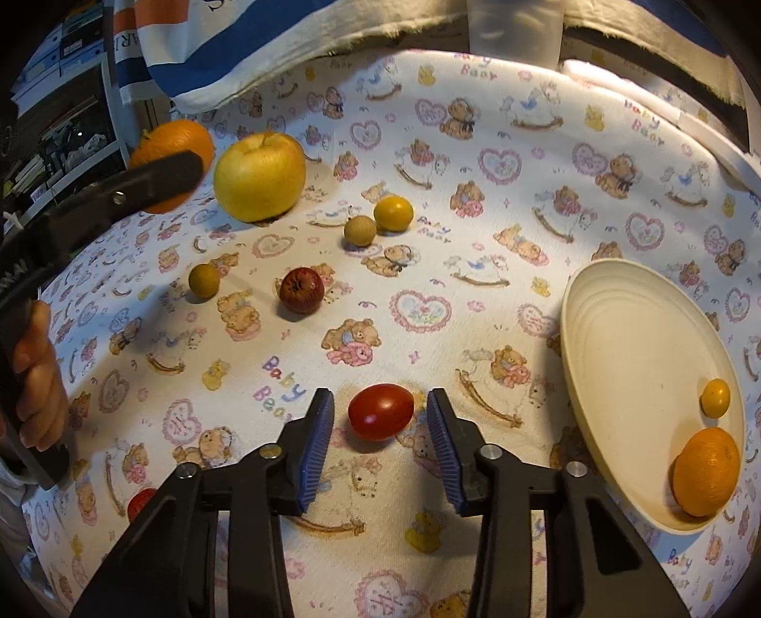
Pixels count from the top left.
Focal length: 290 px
Toward the red cherry tomato @ x=381, y=411, the dark red fruit @ x=301, y=290 must move in the image in this vertical direction: down.
Considering only the image's vertical axis, the way the yellow apple lies from the cream plate @ x=619, y=333 is up.
The translation of the red cherry tomato @ x=381, y=411 that puts it where the small yellow round fruit @ x=394, y=214 is, in camera coordinates, is 1 centimeter right, 11 centimeters up and 10 centimeters forward.
Going from the white baby-bear print cloth @ x=476, y=190 to the cream plate @ x=619, y=333 in camera left/right, up/down and forward/back terms: 8 centimeters right, 12 centimeters down and 7 centimeters back.
the depth move for the red cherry tomato @ x=381, y=411 to reach the yellow apple, relative to the camera, is farther
